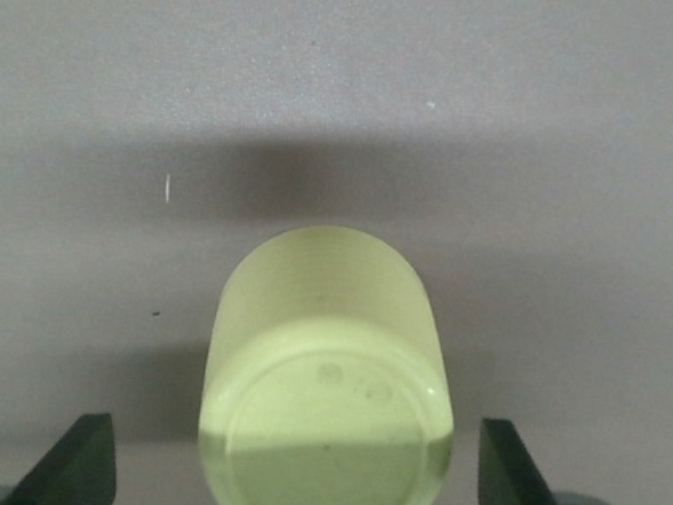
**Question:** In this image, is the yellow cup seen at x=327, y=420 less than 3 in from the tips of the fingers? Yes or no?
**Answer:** yes

